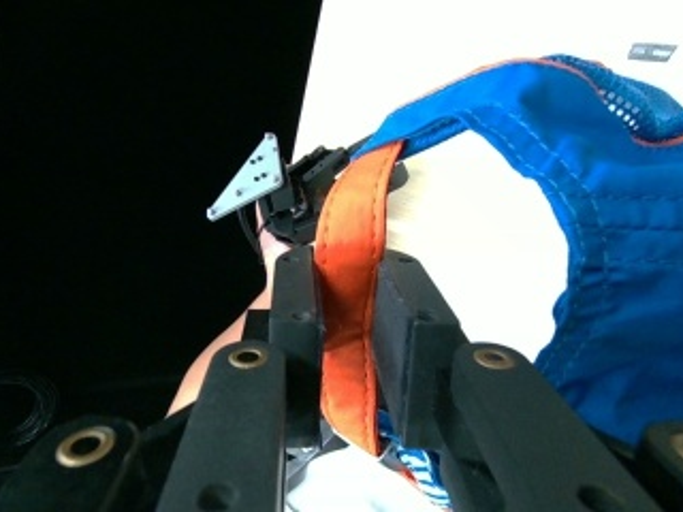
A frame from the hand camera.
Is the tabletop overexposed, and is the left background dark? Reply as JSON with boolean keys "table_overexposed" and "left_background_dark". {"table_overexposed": true, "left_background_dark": true}
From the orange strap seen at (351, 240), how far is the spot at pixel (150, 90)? 1185 mm
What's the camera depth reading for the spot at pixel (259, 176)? 391 mm
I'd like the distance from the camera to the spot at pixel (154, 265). 1278 mm
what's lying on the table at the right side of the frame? a blue fabric item, maybe a bag
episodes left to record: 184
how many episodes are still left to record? 184 episodes
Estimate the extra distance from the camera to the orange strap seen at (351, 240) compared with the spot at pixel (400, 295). 21 mm
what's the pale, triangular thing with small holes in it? a flat plate on another gripper
